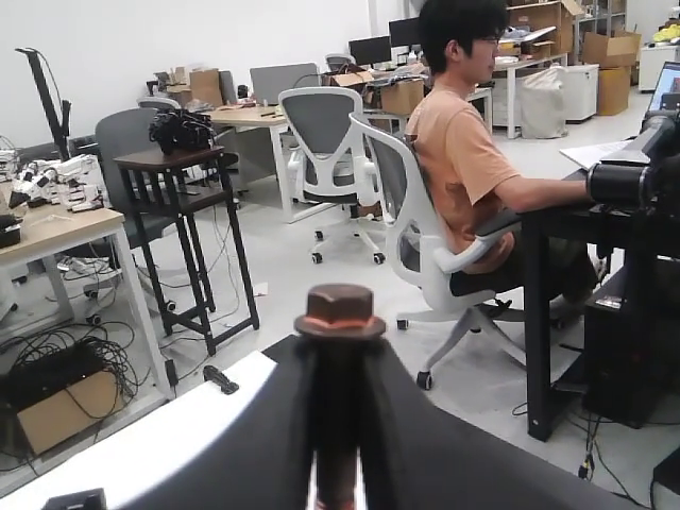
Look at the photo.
Is it the surface at 457,277 or the surface at 205,221 that's closer to the camera? Answer: The surface at 457,277
Is it the surface at 476,34 or the surface at 268,108 that's closer to the camera? Answer: The surface at 476,34
Is it the surface at 239,298 or the surface at 462,47 that's closer to the camera? Answer: The surface at 462,47
